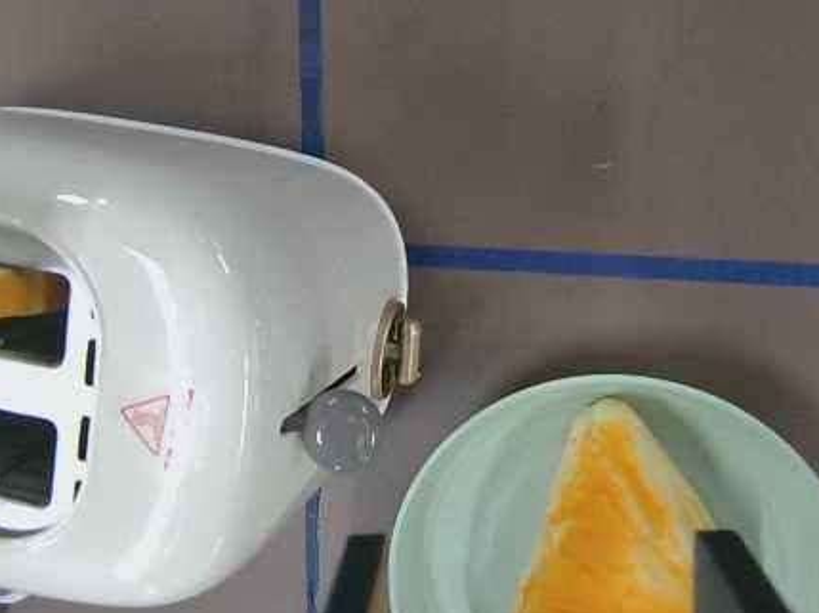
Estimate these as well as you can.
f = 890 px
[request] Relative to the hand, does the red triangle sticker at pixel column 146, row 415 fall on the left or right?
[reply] left
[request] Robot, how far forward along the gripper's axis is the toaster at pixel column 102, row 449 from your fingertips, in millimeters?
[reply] about 83 millimeters
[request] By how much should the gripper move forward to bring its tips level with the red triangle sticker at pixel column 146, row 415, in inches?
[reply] about 3.1 inches
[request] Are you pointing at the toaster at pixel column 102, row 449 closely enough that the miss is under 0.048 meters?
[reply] no
